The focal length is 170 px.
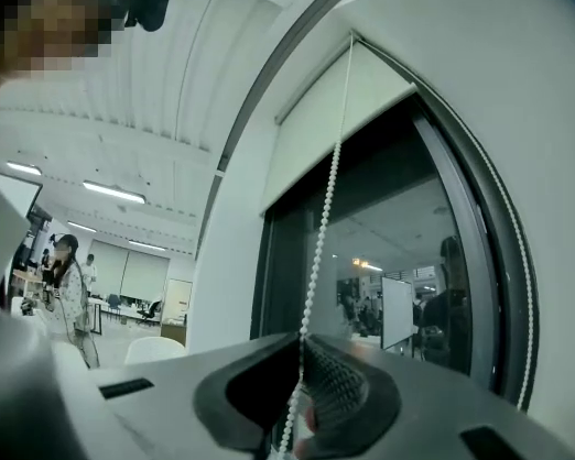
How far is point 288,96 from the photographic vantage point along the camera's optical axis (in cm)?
103.2

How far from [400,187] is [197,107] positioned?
187.3 centimetres

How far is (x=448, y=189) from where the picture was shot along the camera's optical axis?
20.6 centimetres

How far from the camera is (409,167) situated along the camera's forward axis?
0.30 m

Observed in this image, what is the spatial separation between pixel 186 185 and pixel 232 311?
2636 millimetres

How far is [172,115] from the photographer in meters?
1.41

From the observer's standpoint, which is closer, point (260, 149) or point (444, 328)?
point (444, 328)

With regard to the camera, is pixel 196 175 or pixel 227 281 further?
pixel 196 175

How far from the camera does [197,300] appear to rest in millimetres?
566

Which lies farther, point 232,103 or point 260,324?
point 232,103

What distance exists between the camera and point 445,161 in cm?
21.9

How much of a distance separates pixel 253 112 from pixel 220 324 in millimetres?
1350

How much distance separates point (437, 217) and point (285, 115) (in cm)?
121.1

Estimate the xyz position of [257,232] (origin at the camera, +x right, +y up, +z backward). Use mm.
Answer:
(-146, -12, -797)

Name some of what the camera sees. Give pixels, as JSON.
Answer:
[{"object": "bead chain", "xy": [318, 250]}]

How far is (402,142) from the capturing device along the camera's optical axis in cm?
32.8

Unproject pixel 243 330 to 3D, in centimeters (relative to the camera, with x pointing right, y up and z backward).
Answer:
(-18.5, -40.9, -60.3)

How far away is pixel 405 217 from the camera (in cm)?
29.1
